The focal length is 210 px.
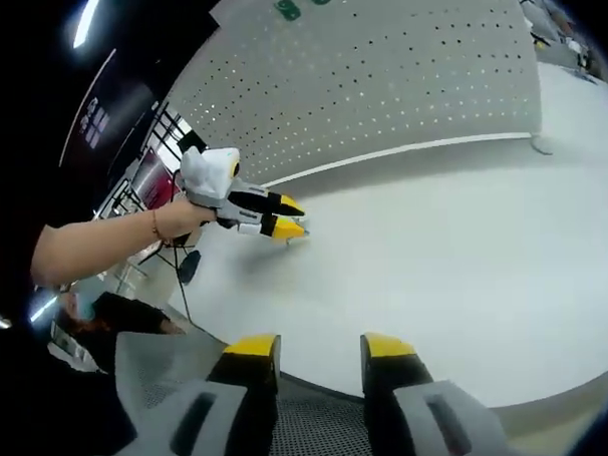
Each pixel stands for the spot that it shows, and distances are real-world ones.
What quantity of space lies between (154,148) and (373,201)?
0.759 meters

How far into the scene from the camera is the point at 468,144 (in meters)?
0.258

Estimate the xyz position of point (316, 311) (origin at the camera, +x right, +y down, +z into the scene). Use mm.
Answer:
(14, 100, 241)

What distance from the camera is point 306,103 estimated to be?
1.077 feet

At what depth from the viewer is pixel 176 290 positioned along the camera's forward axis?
0.513 metres

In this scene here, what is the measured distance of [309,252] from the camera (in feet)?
1.025

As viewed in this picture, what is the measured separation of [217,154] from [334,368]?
283 mm

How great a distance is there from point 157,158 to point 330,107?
2.168 feet

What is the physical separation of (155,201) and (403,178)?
37.29 inches

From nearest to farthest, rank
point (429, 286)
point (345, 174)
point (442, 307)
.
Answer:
point (442, 307)
point (429, 286)
point (345, 174)

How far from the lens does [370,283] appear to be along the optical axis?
225 mm

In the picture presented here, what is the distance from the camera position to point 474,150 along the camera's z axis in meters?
0.244

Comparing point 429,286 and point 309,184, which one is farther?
point 309,184

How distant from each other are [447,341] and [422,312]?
4.1 cm

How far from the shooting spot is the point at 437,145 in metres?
0.297

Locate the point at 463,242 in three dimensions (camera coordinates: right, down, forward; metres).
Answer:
(0.174, 0.014, 0.185)

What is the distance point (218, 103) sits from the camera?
37.0 centimetres

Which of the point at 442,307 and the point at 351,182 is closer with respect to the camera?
the point at 442,307

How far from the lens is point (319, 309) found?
0.789 feet

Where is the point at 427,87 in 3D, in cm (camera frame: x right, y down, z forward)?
(18.1, -21.6, 22.7)

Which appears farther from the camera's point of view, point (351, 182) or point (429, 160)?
point (351, 182)

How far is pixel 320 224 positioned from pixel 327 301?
13.3 centimetres

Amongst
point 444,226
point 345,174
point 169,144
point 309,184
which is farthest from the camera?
point 169,144
